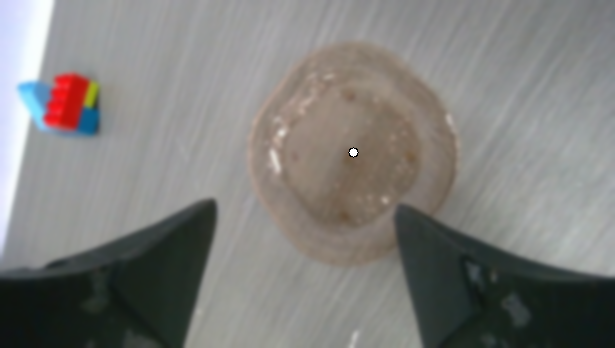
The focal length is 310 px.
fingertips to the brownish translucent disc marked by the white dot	10 cm
